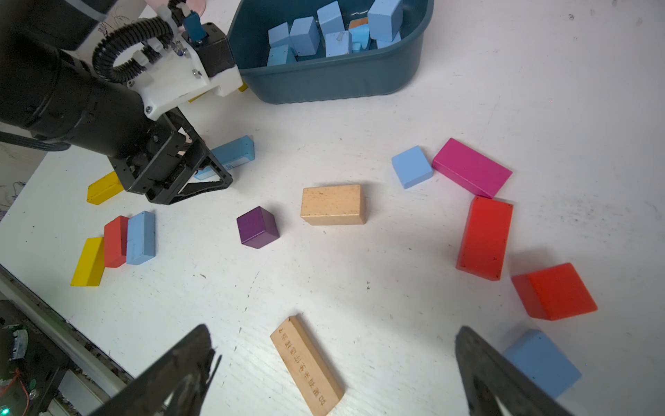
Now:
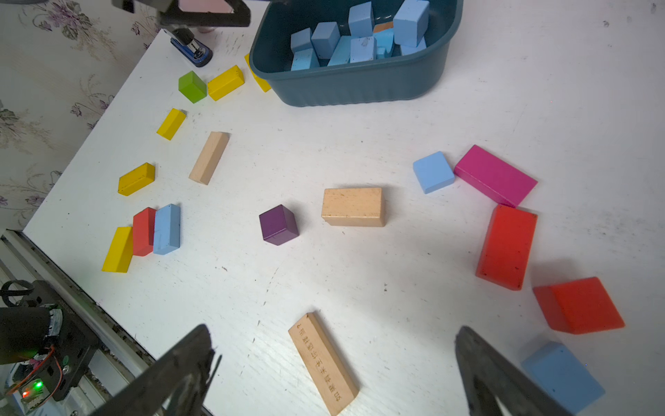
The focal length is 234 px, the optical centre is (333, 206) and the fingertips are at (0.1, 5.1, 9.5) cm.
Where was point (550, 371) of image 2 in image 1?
[530, 358]
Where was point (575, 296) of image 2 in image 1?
[551, 282]
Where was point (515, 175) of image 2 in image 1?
[491, 167]
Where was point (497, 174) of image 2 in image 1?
[474, 166]
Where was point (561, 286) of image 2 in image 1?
[538, 273]
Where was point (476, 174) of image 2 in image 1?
[453, 167]
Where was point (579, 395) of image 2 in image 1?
[558, 380]
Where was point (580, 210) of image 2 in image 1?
[553, 199]
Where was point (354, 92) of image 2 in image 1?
[331, 88]
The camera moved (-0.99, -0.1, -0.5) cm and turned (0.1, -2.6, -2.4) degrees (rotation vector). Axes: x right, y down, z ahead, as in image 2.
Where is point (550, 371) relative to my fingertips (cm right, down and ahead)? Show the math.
In image 1: (530, 358)
Lens distortion: small
With the camera's turn undone = (530, 358) rotated by (-0.1, 2.6, 2.4) degrees = (542, 373)
Disparity in x = 542 − 550 = -8 px, too small to triangulate
Depth ≈ 16.2 cm
Right of the camera ≈ 15.1 cm
Down from the camera ≈ 10.7 cm
From the fingertips = (right, down, depth) − fingertips = (15.1, 10.7, 16.2) − (0.1, 5.1, 9.5) = (15.0, 5.6, 6.7) cm
Between the fingers? no
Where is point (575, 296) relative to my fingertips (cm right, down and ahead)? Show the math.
In image 1: (551, 282)
Lens distortion: small
With the camera's turn undone = (551, 282) rotated by (-0.1, 2.6, 2.4) degrees = (568, 296)
Disparity in x = 568 − 575 = -7 px, too small to triangulate
Depth ≈ 16.0 cm
Right of the camera ≈ 16.6 cm
Down from the camera ≈ 5.7 cm
From the fingertips = (right, down, depth) − fingertips = (16.6, 5.7, 16.0) − (0.1, 5.1, 9.5) = (16.5, 0.6, 6.5) cm
Between the fingers? no
